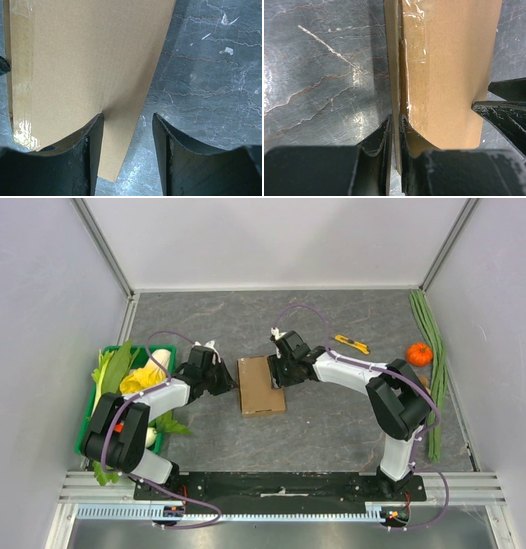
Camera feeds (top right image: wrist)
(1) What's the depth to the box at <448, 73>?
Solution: 16.8 cm
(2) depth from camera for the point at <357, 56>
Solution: 14.4 cm
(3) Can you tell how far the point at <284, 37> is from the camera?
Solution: 11.4 cm
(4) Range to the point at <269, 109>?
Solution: 12.1 cm
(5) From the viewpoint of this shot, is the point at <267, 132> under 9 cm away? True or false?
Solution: false
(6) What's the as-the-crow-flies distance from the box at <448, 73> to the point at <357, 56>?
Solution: 9.3 cm
